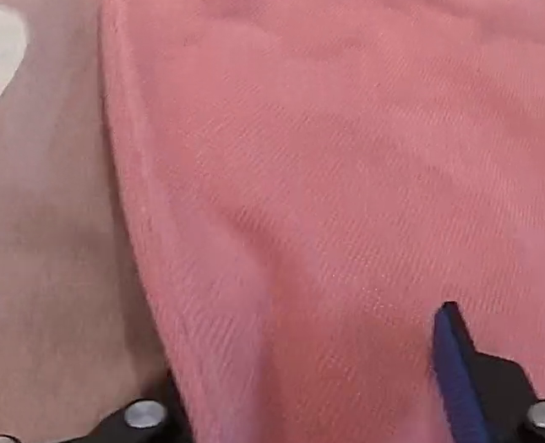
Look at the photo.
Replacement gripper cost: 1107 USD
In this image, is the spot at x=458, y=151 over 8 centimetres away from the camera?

yes

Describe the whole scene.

A piece of pink fabric with a fine ribbed texture and soft creases fills most of the view. To its left is a brownish surface with a pale patch at the edge. Dark gripper parts, one with a blue face, show along the bottom.

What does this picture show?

It shows a close view of a pink cloth lying on a brownish surface, with parts of a gripper at the bottom edge.

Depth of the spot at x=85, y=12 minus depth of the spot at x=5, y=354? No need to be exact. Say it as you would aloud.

seven centimetres

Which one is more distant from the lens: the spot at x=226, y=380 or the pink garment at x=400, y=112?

the pink garment at x=400, y=112

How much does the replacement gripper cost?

The replacement gripper costs 1107 USD.

